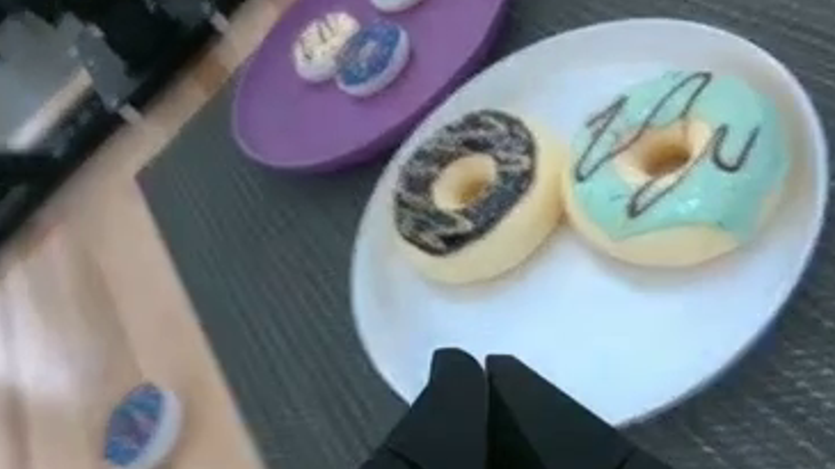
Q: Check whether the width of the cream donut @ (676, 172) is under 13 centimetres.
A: Yep.
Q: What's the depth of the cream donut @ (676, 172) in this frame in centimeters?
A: That's 26.8 centimetres.
